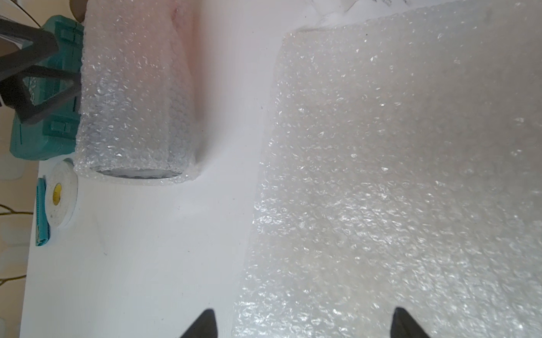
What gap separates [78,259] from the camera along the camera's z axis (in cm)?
47.3

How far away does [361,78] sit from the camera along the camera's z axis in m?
0.220

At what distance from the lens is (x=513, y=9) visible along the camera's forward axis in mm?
163

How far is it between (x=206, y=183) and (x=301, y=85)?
152 mm

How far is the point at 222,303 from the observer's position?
0.276 meters

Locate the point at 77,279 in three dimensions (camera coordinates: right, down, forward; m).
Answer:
(-0.321, 0.174, 0.465)

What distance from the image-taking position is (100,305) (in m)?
0.413

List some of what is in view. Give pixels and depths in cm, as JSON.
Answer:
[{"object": "flat bubble wrap sheet", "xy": [444, 191], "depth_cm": 17.2}, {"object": "tape roll", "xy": [60, 191], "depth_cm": 54.8}]

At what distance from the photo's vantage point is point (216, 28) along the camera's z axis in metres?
0.341

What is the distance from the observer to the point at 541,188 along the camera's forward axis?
142 mm

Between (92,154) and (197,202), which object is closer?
(92,154)

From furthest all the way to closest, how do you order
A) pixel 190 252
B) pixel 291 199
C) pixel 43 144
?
pixel 43 144 > pixel 190 252 > pixel 291 199

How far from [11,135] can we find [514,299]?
817mm

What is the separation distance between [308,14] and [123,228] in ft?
1.216

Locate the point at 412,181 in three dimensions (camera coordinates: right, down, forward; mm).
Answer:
(107, 9, 185)

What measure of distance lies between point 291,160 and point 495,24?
181 millimetres

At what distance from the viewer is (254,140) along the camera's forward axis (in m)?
0.280

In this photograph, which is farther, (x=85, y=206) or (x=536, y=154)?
(x=85, y=206)
